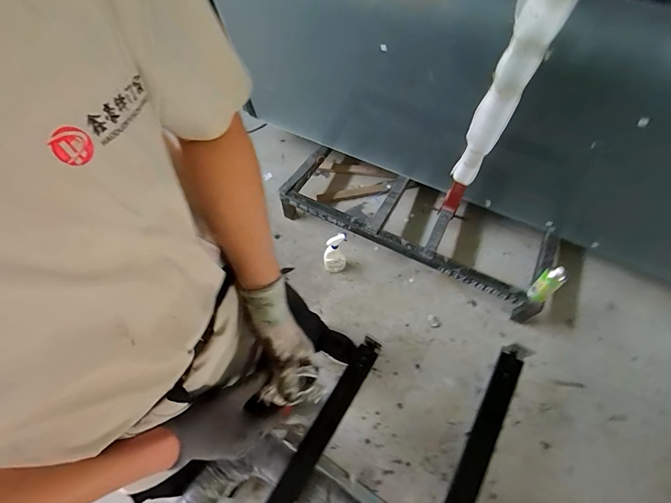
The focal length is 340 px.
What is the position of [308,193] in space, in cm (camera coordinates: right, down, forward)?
(-14.9, -32.2, 186.6)

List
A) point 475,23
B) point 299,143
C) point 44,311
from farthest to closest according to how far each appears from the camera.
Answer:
point 299,143 → point 475,23 → point 44,311

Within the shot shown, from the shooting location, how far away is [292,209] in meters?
1.78

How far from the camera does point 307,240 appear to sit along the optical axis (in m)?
1.70

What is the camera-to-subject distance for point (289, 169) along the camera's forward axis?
2062 mm

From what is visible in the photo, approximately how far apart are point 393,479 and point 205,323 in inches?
46.46

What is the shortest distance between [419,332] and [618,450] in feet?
2.69

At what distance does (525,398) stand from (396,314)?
1.984 feet

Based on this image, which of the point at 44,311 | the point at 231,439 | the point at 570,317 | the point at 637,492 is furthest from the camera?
the point at 570,317

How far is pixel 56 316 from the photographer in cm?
24.3

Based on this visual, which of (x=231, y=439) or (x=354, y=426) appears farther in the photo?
(x=354, y=426)

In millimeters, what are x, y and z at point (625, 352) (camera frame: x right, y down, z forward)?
(1240, 433, 1447)

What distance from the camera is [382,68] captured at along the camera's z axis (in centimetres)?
148.8

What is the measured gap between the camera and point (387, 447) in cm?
127.6

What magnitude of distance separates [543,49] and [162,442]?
116.3cm

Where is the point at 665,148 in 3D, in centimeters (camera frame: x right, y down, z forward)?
(131.3, -41.1, 135.1)

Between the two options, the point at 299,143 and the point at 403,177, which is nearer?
the point at 403,177

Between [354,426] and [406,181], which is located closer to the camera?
[354,426]

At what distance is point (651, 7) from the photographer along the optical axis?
3.194 feet

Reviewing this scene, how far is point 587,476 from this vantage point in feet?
4.08

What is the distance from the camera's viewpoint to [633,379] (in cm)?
143.1

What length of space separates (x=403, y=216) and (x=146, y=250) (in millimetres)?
1622

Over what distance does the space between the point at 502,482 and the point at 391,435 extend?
0.42m
